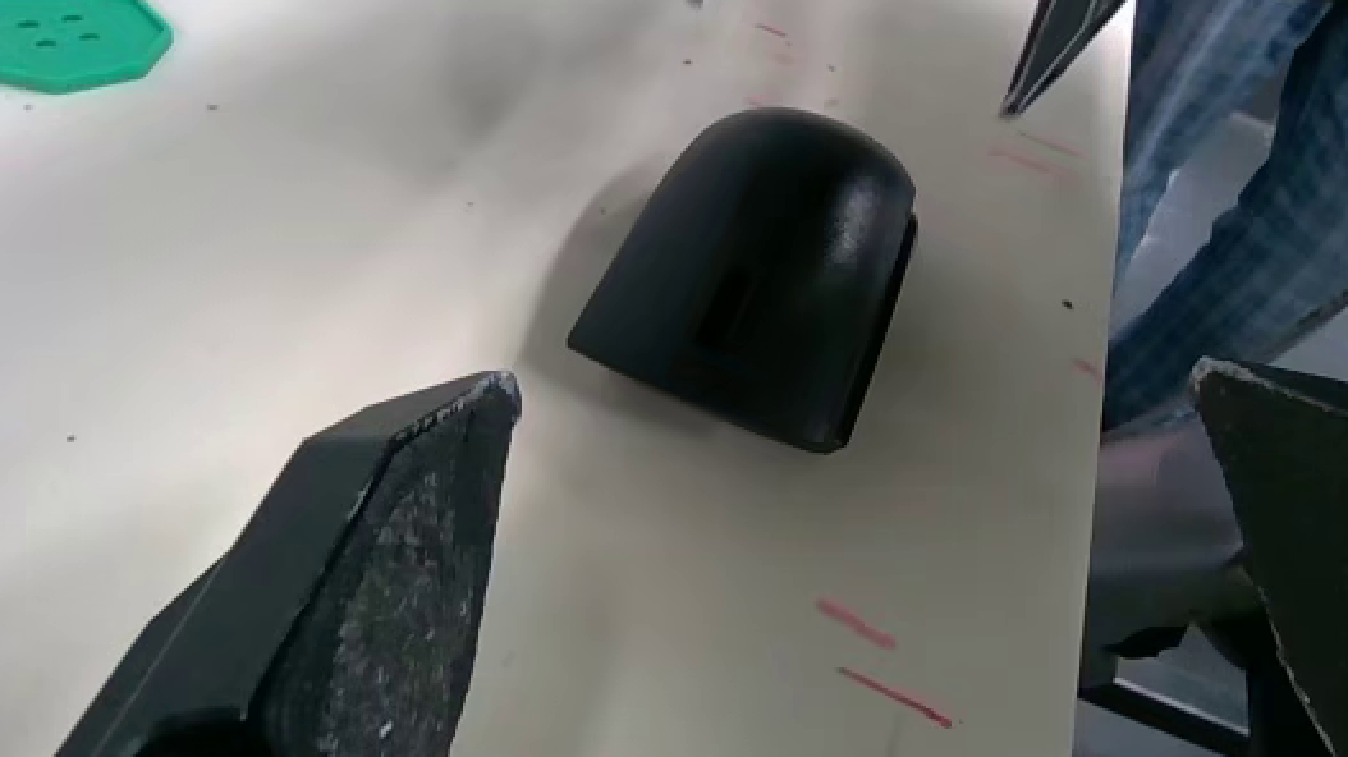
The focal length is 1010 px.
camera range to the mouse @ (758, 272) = 9 in.
